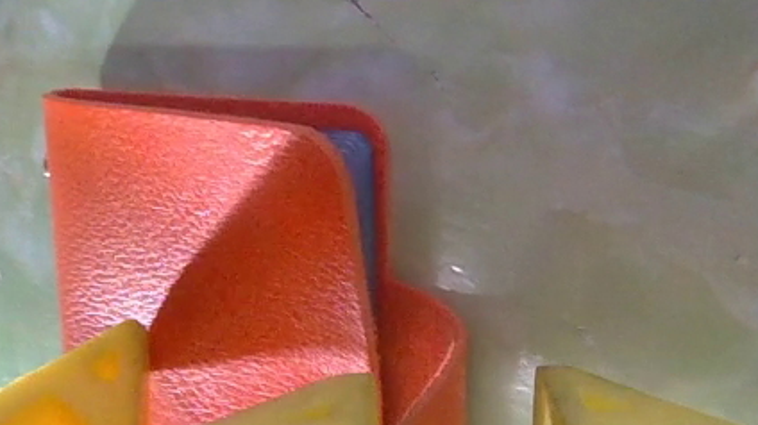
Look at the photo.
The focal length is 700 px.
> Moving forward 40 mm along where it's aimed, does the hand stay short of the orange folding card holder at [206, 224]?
No.
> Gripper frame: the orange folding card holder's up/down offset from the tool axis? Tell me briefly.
Moving 9 mm up aligns it.
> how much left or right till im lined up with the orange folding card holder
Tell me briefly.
41 mm left, more or less.
